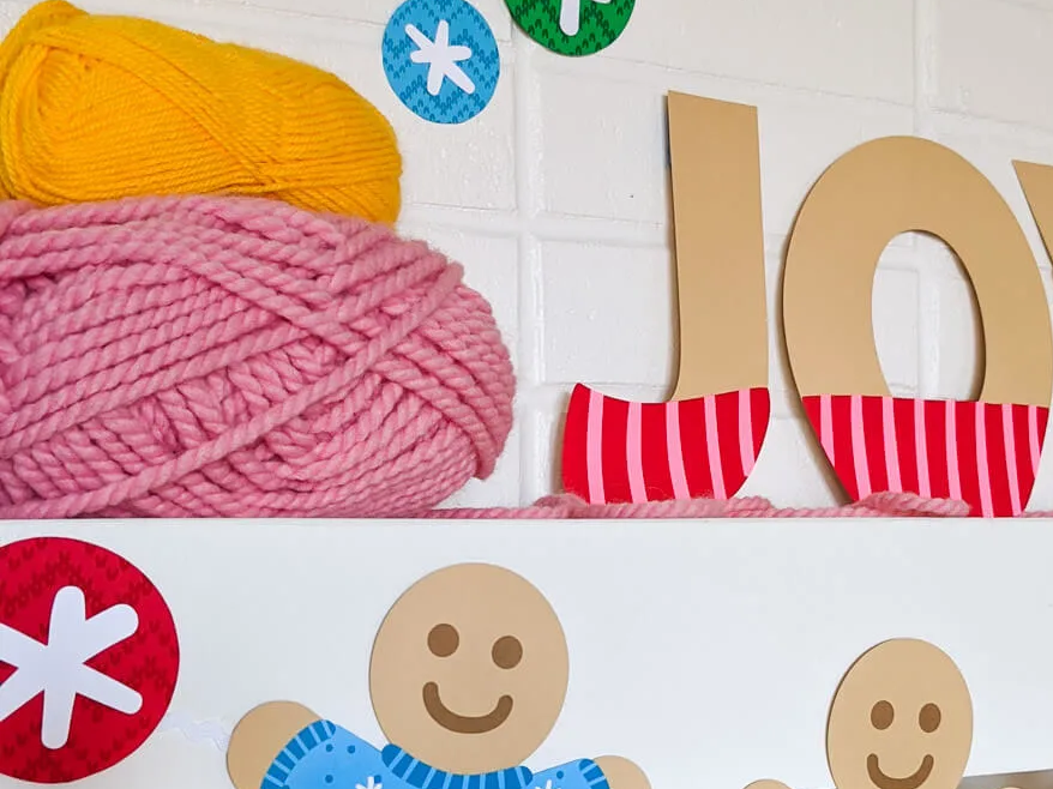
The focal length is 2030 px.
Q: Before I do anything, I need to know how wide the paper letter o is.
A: Roughly 4.1 inches.
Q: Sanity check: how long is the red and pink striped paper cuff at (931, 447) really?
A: Probably 3.6 inches.
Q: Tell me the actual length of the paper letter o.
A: 6.1 inches, roughly.
